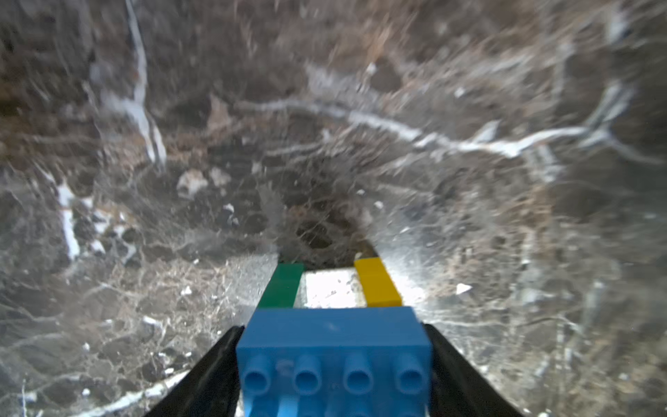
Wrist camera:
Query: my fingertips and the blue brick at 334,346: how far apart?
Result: Around 23 mm
